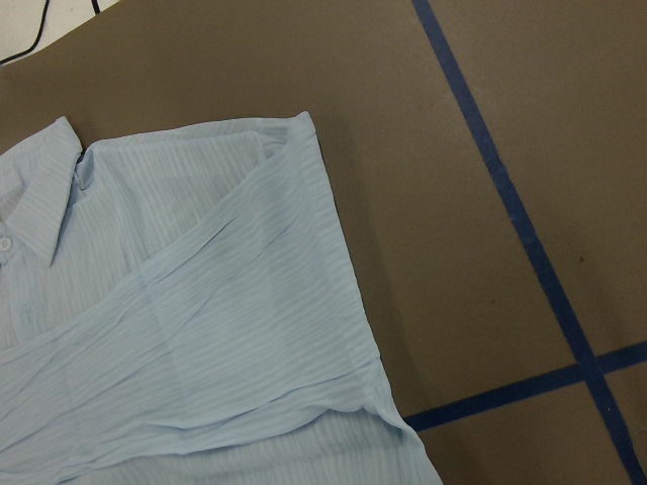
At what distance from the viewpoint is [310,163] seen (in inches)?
12.49

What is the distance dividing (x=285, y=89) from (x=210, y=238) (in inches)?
4.88

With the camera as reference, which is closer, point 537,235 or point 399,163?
point 537,235

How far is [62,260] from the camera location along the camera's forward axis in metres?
0.383

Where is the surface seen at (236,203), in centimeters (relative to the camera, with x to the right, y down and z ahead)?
(-6.5, -2.7, 34.2)

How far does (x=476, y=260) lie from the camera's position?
287 mm

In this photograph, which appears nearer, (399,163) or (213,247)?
(399,163)

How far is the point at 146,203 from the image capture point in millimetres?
366

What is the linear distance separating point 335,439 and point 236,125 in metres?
0.232

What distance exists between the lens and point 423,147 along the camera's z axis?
1.013 feet

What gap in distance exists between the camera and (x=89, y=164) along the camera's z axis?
38.7cm

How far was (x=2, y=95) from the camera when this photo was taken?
43.4 cm

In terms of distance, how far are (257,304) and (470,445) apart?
159 millimetres

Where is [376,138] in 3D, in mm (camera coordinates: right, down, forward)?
(35, -70, 319)

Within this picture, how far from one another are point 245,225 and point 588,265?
0.725 ft

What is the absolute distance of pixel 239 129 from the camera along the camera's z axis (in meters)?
0.352

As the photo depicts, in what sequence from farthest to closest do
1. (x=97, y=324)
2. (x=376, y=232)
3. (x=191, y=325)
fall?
1. (x=97, y=324)
2. (x=191, y=325)
3. (x=376, y=232)

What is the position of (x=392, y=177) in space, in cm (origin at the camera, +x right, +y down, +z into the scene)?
(4.5, -4.2, 31.1)

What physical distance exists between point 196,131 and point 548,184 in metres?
0.254

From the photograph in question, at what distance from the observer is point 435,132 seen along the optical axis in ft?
1.010

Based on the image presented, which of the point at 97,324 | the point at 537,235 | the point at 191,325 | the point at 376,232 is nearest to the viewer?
the point at 537,235

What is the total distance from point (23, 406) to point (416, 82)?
1.269ft

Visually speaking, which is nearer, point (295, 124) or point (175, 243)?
point (295, 124)
